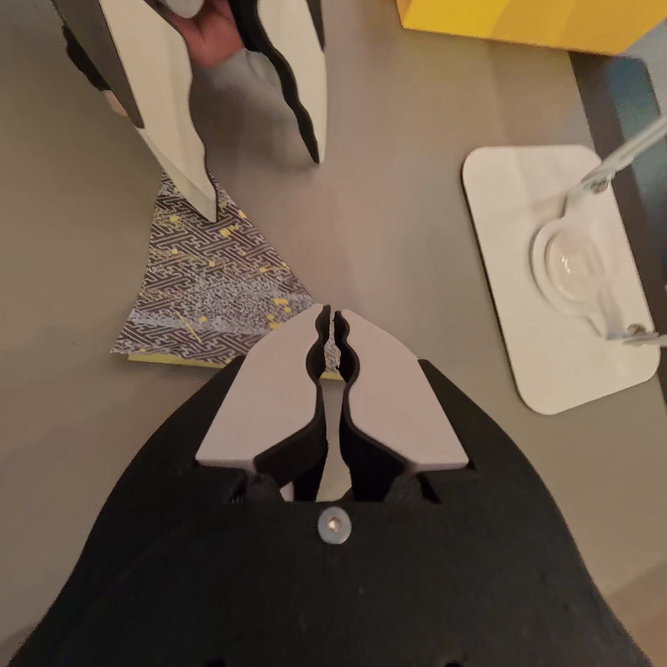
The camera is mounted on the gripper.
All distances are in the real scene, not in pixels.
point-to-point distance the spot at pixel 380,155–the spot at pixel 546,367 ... 8.5 in
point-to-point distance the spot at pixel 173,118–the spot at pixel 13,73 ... 5.0 in
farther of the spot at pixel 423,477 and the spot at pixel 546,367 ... The spot at pixel 546,367
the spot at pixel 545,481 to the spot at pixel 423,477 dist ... 9.1 in
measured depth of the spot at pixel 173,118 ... 5.1 in
